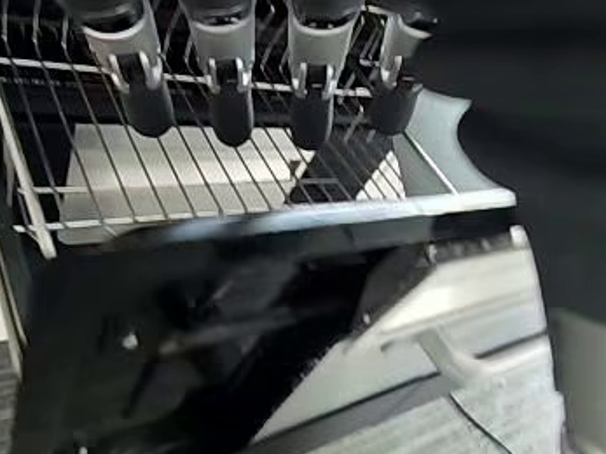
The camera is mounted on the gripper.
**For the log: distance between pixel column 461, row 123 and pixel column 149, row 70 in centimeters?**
Roughly 10.7 centimeters.

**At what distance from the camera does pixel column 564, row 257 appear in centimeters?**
Roughly 6.7 centimeters.

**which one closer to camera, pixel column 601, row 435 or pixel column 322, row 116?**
Pixel column 601, row 435.

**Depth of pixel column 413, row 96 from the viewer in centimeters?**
Roughly 18.0 centimeters.

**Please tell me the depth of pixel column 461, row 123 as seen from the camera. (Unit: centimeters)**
Roughly 7.1 centimeters.

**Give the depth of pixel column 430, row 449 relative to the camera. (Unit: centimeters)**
Roughly 88.9 centimeters.

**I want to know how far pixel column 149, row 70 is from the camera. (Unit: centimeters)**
Roughly 15.3 centimeters.

